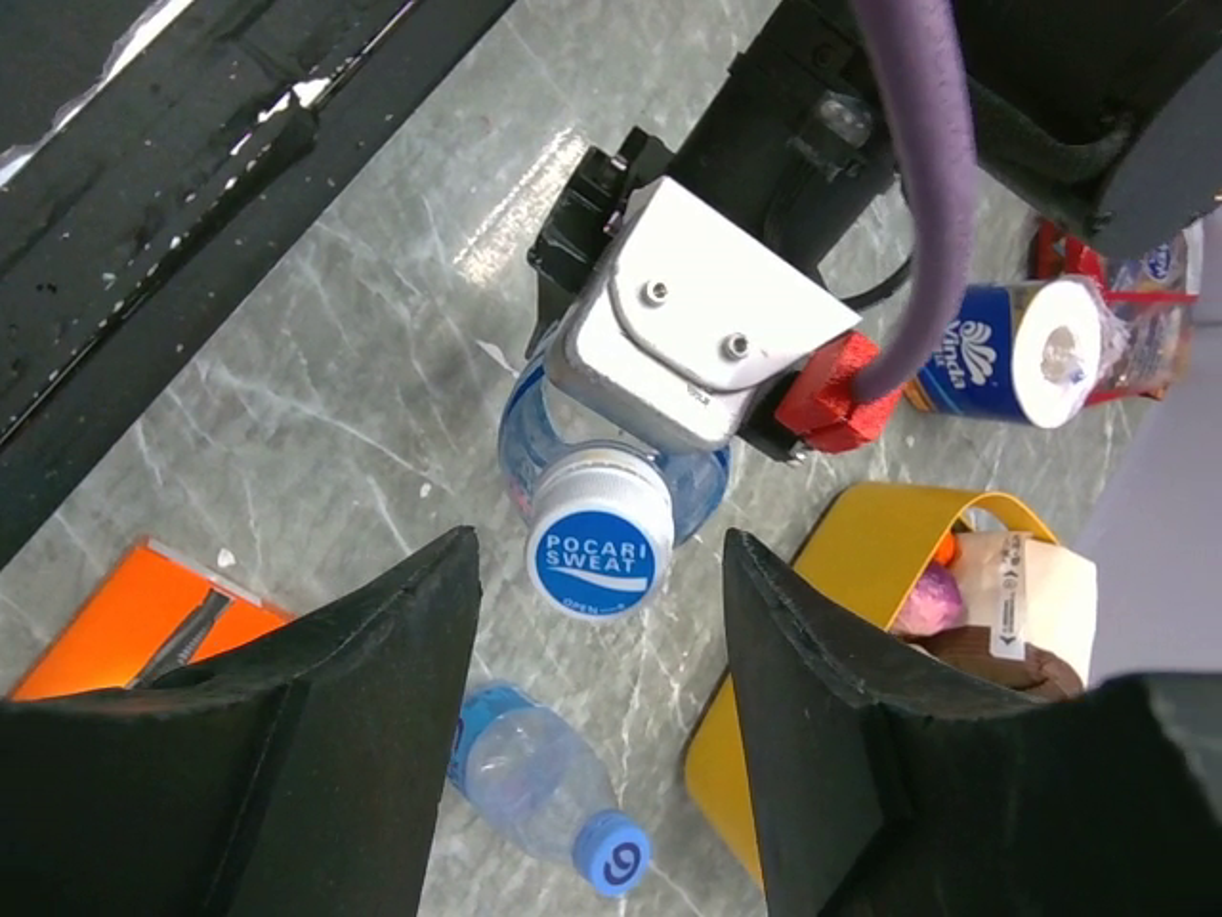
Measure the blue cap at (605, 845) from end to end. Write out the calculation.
Physical size ≈ 3.4 cm
Edges: (585, 825), (639, 879)
Size in the image = sqrt((639 - 585)^2 + (879 - 825)^2) = 76 px
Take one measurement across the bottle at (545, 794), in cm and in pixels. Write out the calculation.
Physical size ≈ 5.9 cm
Edges: (504, 836), (590, 749)
Size in the image = sqrt((590 - 504)^2 + (836 - 749)^2) = 122 px
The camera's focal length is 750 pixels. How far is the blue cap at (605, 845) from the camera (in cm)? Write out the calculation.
Distance from the camera = focal length * physical size / size in the image = 750 * 3.4 / 76 = 33.6 cm
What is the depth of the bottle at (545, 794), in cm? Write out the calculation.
Distance from the camera = focal length * physical size / size in the image = 750 * 5.9 / 122 = 36.3 cm
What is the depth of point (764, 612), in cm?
10.0
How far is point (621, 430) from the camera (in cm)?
16.8
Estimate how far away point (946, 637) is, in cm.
50.7
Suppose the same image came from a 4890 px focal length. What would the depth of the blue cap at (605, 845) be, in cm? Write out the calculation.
Distance from the camera = focal length * physical size / size in the image = 4890 * 3.4 / 76 = 218.8 cm
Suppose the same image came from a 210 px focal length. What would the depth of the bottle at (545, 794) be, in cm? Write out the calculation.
Distance from the camera = focal length * physical size / size in the image = 210 * 5.9 / 122 = 10.2 cm
